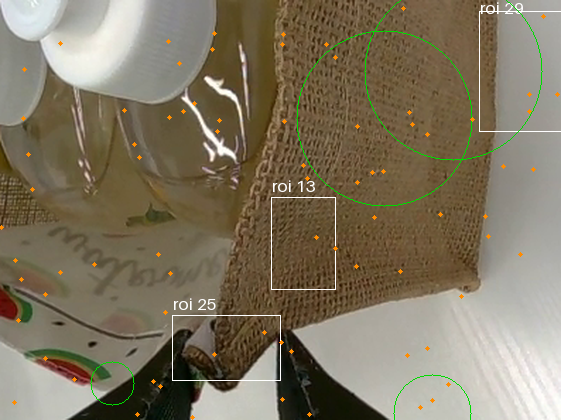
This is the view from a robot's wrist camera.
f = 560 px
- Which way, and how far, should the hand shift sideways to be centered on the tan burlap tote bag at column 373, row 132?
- right 37 millimetres
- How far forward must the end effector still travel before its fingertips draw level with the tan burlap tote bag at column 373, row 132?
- roughly 38 millimetres
